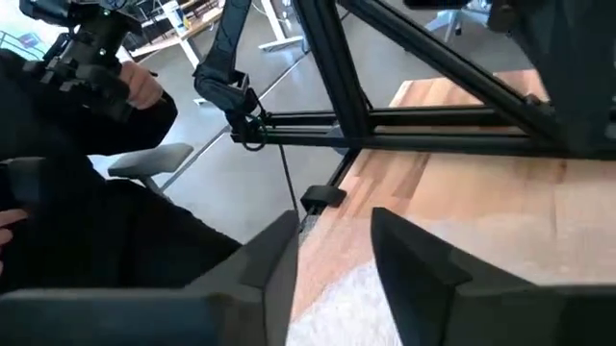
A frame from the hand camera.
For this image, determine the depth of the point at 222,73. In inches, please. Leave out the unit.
20.1
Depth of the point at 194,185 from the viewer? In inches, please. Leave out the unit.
81.1
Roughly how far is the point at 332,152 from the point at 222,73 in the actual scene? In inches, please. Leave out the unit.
8.8
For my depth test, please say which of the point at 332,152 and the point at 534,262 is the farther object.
point at 332,152
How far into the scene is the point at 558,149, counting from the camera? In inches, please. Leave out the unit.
12.2
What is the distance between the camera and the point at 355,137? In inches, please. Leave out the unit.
17.3
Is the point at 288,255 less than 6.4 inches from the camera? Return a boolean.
True
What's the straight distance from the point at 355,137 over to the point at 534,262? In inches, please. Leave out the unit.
10.0
